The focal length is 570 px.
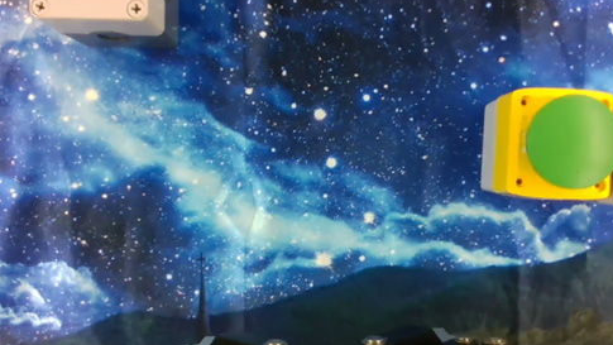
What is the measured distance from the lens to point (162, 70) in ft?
1.484

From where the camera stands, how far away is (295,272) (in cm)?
44.8

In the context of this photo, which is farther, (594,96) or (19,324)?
(19,324)

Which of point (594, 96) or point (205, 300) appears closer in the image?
point (594, 96)

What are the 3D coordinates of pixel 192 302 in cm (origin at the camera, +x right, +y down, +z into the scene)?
(-8.9, 10.2, 45.0)

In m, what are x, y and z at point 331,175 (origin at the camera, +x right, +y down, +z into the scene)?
(0.020, 0.002, 0.447)

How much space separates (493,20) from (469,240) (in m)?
0.173

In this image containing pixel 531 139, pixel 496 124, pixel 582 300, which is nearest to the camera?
pixel 531 139

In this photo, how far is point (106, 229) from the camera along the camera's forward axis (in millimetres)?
453

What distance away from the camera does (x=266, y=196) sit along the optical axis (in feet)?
1.473

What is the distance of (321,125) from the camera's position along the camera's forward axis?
448mm

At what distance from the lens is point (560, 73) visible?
44.3cm

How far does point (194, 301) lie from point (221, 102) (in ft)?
0.516

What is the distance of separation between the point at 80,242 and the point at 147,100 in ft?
0.402

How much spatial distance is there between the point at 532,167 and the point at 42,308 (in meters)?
0.382

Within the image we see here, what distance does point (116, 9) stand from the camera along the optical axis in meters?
0.370

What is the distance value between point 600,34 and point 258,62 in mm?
268

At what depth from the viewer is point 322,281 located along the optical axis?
44.7 cm

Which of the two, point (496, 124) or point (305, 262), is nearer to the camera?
point (496, 124)

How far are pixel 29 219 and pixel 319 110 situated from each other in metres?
0.241

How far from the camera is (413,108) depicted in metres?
0.446

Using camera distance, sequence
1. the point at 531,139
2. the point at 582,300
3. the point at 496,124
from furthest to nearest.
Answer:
the point at 582,300 → the point at 496,124 → the point at 531,139

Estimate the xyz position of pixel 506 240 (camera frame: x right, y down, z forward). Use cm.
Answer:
(15.7, 5.4, 44.4)
